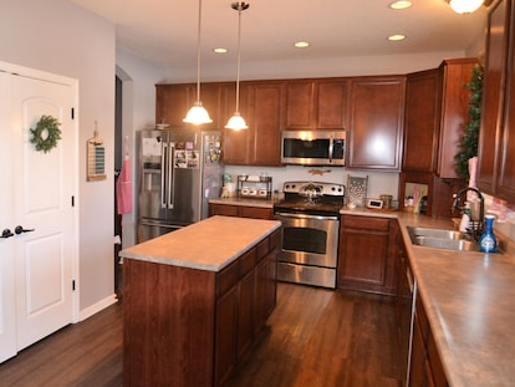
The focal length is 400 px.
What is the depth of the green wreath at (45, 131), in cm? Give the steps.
Edge pixels: (45, 114), (45, 153)
Real span: about 29.3 cm
Apparent span = 153 - 114 = 39 px
Depth = focal length * real span / apparent span = 400 * 29.3 / 39 = 300.5 cm
